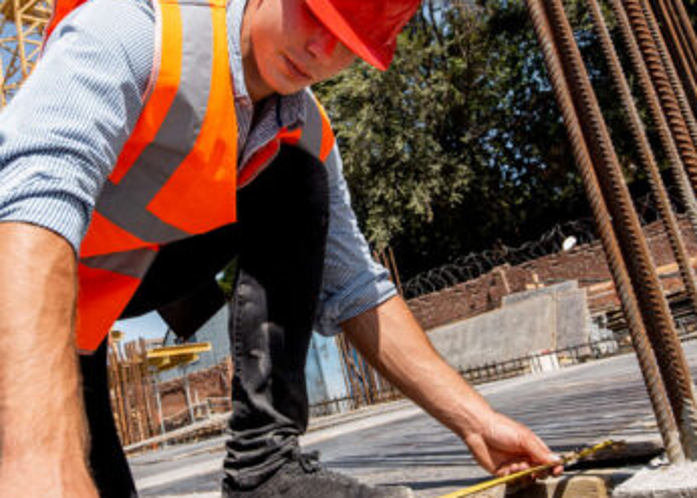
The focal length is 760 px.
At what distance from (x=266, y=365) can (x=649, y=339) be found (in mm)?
890

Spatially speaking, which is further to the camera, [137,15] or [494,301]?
[494,301]

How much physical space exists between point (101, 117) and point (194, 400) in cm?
2041

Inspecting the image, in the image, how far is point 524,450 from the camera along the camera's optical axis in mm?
1676

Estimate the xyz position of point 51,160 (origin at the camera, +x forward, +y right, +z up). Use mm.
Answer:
(1030, -409, 123)

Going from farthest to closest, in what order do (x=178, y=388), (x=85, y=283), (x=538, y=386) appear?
1. (x=178, y=388)
2. (x=538, y=386)
3. (x=85, y=283)

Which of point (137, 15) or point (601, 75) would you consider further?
point (601, 75)

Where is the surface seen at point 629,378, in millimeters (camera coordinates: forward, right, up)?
(4578, 1664, -758)

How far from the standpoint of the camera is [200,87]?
1.50 metres

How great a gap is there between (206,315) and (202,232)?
2.15ft

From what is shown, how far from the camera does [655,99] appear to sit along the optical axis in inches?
65.2

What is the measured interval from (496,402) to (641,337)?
3540 millimetres

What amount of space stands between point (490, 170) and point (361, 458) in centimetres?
2115

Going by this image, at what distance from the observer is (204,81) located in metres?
1.51

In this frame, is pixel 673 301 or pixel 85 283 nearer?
pixel 85 283

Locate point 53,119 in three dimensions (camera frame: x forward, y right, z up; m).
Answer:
(1.08, -0.43, 0.19)

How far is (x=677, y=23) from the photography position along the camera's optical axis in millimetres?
3046

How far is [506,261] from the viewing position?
19376 millimetres

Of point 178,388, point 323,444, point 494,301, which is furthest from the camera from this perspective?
point 178,388

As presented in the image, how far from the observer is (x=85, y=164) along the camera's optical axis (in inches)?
42.5

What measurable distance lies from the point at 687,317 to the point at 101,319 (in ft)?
38.1

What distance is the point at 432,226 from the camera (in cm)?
2418

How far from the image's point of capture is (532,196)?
22994mm
